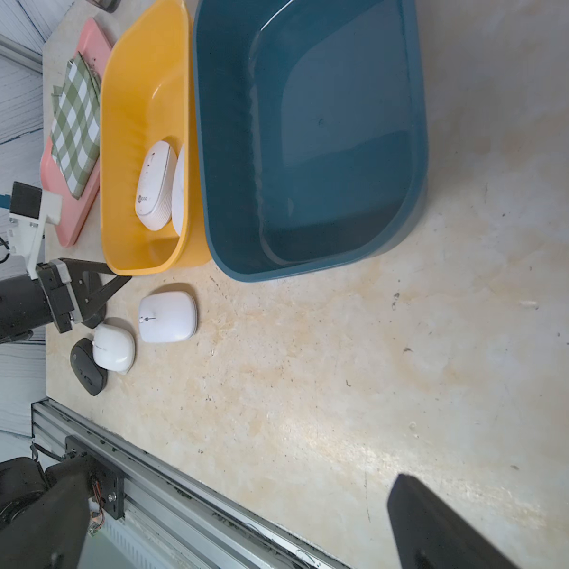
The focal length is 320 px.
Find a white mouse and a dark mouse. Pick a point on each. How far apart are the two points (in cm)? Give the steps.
White mouse: pixel (167, 309), depth: about 38.2 cm
Dark mouse: pixel (91, 374), depth: about 49.9 cm
Offset across the image: about 17.5 cm
Depth offset = 49.9 - 38.2 = 11.7 cm
Total distance = sqrt(offset across the image^2 + depth offset^2) = sqrt(17.5^2 + 11.7^2) = 21.1 cm
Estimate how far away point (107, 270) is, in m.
0.393
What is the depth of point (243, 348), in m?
0.323
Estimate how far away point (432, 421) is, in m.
0.215
